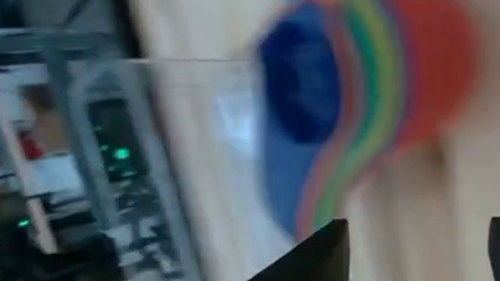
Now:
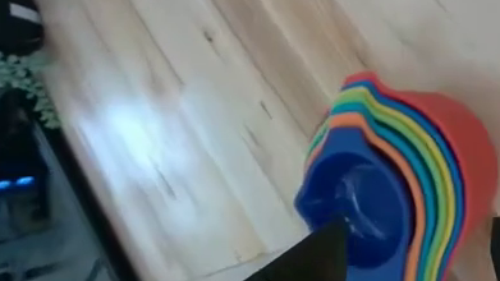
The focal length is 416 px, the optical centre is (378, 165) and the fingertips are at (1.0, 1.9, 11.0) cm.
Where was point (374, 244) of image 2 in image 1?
[313, 120]
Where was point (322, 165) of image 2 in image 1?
[285, 26]
